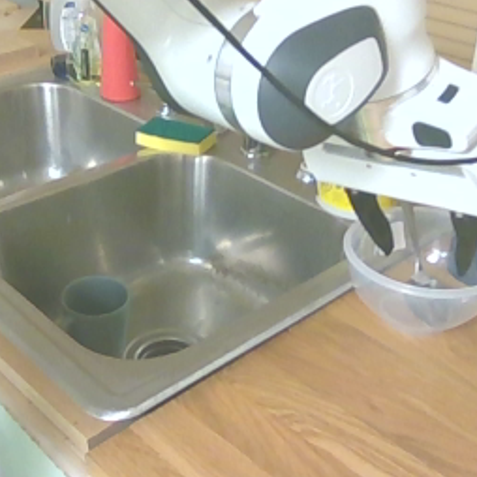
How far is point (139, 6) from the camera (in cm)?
51.7
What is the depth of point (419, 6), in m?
0.517
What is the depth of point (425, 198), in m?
0.629
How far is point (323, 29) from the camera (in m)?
0.472
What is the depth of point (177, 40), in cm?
54.0
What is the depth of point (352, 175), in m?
0.671
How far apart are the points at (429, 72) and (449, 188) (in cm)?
9.9
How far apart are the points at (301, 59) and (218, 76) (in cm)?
6.5
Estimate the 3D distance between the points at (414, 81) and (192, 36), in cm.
16.7
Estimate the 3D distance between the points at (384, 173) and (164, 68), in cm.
21.5
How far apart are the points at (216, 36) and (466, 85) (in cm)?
19.6
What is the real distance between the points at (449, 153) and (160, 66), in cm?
23.0
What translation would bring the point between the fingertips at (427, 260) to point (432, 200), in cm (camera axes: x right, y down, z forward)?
-2.4, -4.6, -10.0
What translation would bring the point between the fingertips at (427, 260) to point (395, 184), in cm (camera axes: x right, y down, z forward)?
-5.2, -6.1, -8.3
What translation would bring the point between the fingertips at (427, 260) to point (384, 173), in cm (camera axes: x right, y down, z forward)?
-6.2, -7.1, -8.4
